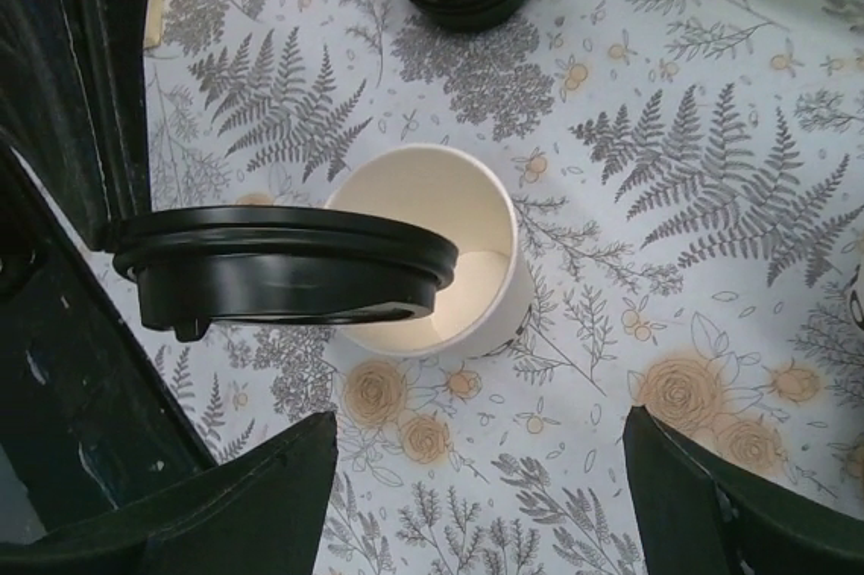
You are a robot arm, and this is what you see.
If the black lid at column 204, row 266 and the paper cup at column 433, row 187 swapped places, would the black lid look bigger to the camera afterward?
No
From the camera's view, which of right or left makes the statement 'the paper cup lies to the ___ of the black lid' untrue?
Left
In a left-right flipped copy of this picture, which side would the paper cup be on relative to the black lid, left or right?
Left
